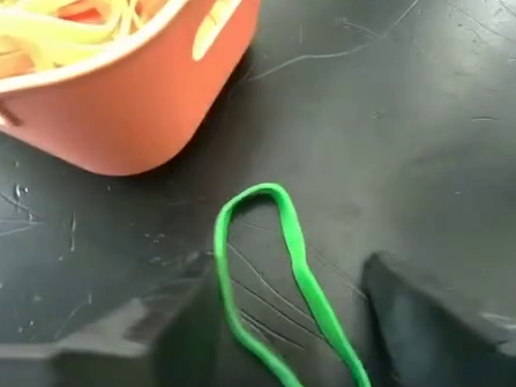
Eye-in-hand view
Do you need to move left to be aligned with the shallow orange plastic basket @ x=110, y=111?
Yes.
